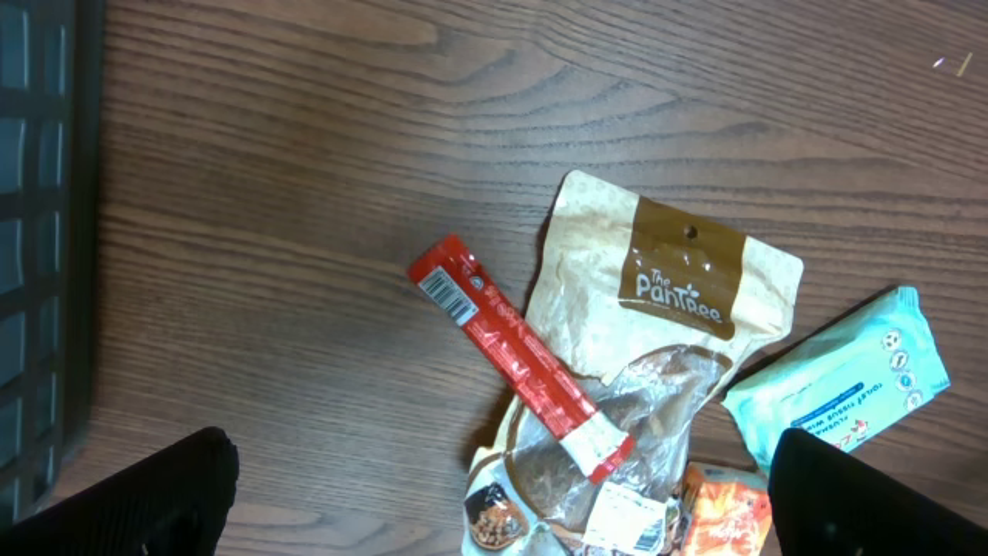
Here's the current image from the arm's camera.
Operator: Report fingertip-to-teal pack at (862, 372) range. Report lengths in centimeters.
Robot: Around 29.4 cm.
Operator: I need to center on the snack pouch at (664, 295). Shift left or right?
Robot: Right.
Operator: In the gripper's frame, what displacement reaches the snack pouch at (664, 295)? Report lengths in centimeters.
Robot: Right 8.9 cm, down 5.2 cm, forward 16.4 cm.
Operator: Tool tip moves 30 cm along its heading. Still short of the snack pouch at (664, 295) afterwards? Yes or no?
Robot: No.
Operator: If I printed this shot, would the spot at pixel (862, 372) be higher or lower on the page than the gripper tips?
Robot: Higher.
